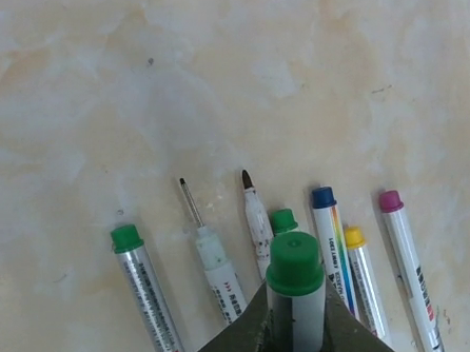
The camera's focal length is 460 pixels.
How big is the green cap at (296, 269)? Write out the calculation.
True size ≈ 1.2 cm
Endpoints: (296, 232), (296, 295)
Size in the image = 295 − 232 = 63 px
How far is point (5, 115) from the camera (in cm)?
14.2
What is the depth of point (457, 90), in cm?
23.5
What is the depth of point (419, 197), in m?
0.229
